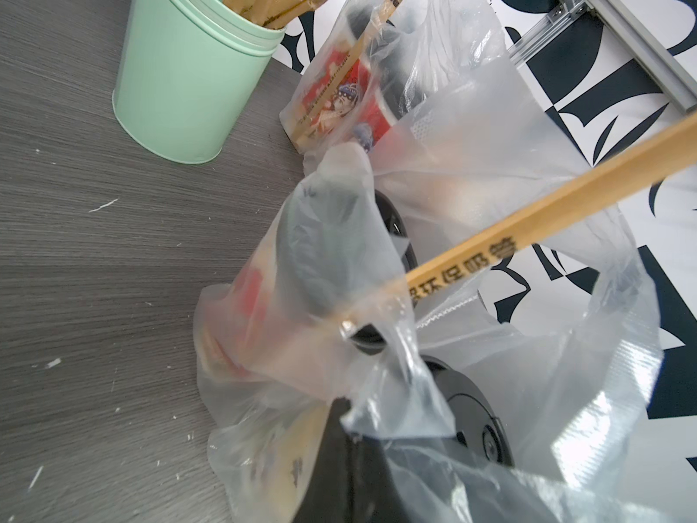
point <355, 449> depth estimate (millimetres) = 75
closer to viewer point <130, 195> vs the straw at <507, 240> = straw at <507, 240>
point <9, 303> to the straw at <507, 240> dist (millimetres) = 273
